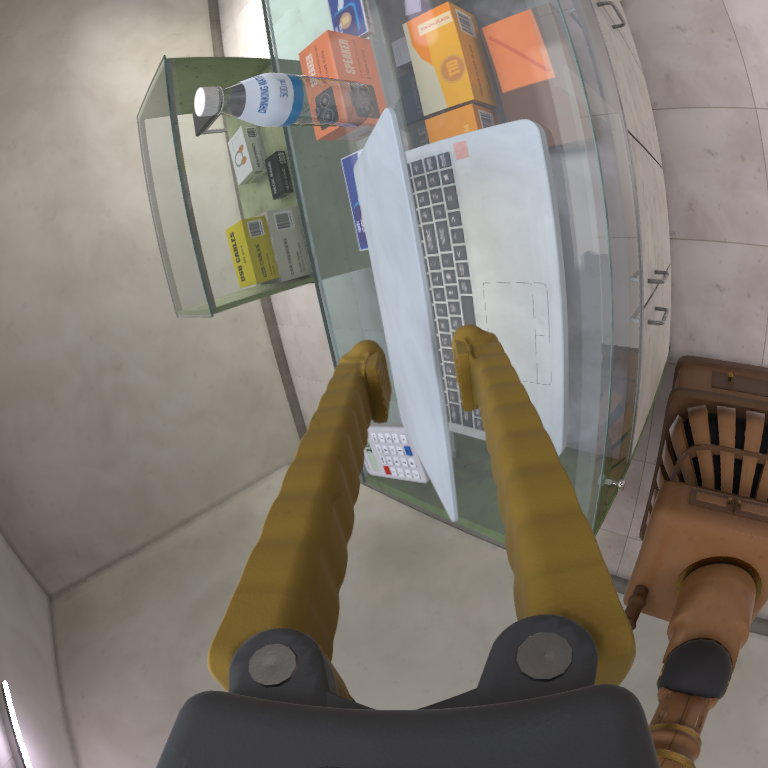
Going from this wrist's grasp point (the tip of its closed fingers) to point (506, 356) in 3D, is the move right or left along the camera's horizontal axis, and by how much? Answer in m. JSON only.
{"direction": "right", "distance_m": 0.037}

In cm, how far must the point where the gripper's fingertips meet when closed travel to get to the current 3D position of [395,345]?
21.1

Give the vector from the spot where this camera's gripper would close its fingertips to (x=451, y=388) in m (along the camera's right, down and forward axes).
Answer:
(0.061, 0.015, 0.240)

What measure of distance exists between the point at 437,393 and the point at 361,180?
26.0 centimetres

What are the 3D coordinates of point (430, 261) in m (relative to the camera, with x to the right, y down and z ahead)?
(0.052, -0.137, 0.418)

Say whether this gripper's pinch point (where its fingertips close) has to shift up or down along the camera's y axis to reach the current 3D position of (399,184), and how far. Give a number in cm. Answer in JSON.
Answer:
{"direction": "up", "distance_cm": 12.8}

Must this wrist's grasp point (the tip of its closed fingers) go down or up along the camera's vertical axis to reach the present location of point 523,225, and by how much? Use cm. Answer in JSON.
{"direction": "up", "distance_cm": 13.7}

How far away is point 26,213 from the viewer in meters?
1.484

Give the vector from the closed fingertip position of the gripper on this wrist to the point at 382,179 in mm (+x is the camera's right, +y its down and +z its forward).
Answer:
(-24, -158, 56)

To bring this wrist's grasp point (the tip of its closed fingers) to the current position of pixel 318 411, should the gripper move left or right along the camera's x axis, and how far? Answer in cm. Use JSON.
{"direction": "left", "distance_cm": 5.0}

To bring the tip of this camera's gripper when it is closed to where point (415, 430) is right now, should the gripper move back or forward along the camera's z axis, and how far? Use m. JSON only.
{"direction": "forward", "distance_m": 0.210}

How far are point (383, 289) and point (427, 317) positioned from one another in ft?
0.568

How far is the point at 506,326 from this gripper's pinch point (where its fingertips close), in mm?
190

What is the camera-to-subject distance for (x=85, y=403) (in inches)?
78.09

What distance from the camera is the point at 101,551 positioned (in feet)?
6.881

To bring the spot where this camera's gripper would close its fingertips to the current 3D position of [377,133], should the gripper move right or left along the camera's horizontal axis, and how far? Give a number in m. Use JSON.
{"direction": "left", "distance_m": 0.027}

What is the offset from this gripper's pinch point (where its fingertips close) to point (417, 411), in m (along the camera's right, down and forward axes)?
(0.012, 0.038, 0.166)

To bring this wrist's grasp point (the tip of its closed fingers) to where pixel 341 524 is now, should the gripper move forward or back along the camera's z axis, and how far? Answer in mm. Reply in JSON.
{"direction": "back", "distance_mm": 116}

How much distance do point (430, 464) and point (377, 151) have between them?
301mm

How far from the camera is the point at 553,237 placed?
30.9cm
